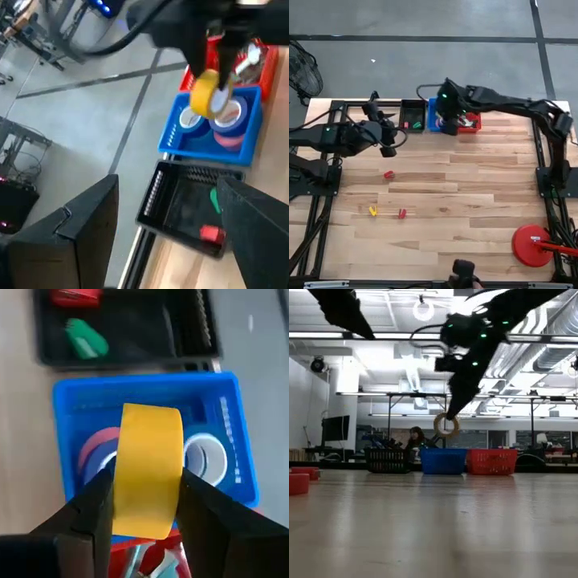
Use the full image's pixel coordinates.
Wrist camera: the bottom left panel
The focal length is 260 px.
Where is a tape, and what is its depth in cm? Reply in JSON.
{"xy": [146, 469], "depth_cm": 9.2}
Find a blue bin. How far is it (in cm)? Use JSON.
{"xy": [225, 426], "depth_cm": 22.7}
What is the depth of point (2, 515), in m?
0.20
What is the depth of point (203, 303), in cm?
23.6
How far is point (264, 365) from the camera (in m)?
1.07
